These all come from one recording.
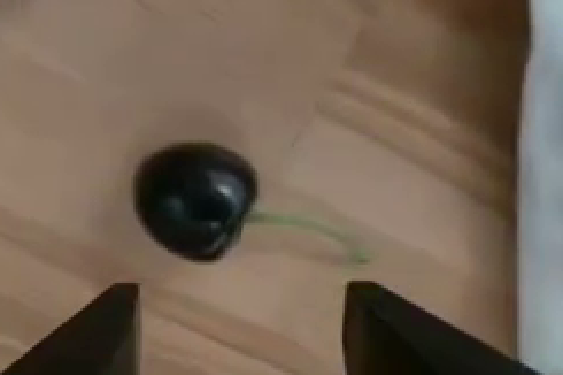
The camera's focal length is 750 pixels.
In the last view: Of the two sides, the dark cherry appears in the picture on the left.
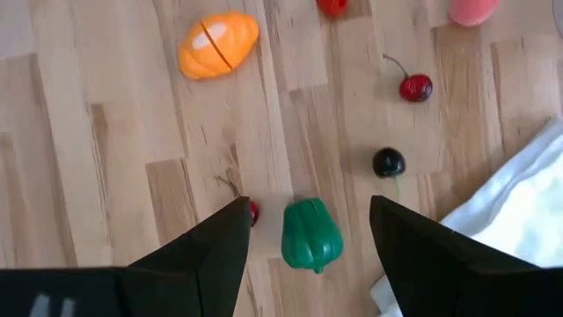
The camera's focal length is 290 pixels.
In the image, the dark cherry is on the right.
